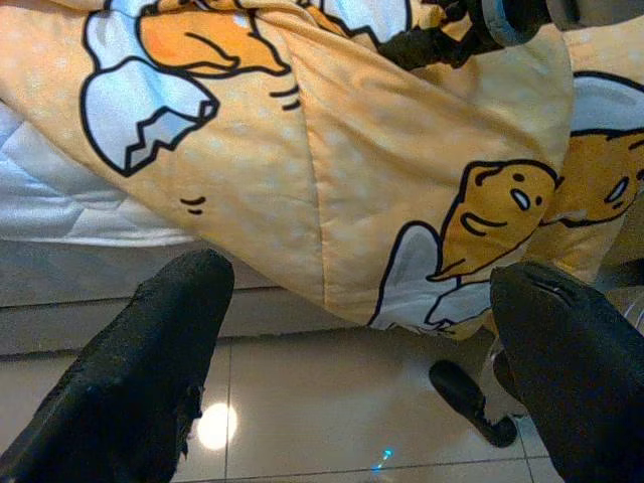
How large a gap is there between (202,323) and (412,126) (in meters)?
0.326

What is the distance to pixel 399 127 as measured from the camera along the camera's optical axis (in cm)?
36.7

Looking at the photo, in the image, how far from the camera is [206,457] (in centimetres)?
76.7

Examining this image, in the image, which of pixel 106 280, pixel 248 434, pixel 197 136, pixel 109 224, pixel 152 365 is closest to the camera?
pixel 152 365

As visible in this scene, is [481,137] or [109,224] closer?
[481,137]

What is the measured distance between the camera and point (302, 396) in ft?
2.667

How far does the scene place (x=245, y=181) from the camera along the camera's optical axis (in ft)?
1.194

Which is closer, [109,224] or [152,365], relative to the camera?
[152,365]

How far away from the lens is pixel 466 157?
368 millimetres

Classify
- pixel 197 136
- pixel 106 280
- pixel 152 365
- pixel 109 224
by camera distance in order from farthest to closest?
pixel 106 280 → pixel 109 224 → pixel 197 136 → pixel 152 365

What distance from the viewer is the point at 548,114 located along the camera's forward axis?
1.178 feet

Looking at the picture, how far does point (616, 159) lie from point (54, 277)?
68.3cm

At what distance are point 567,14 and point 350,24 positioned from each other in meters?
0.185

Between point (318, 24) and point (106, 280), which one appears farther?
point (106, 280)

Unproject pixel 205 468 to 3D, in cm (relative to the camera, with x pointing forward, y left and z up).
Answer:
(75.8, 22.2, -42.1)

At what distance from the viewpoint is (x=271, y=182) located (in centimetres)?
36.7

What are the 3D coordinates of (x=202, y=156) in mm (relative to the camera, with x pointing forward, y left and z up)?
(356, 107, 74)

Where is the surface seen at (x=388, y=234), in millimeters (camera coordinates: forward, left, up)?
(401, -62, 7)

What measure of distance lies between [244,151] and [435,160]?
0.560 feet

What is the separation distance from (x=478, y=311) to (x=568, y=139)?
0.788ft

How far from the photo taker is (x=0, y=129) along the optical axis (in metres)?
0.388

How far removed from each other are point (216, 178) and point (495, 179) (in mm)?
255

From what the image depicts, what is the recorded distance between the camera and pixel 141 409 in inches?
2.42
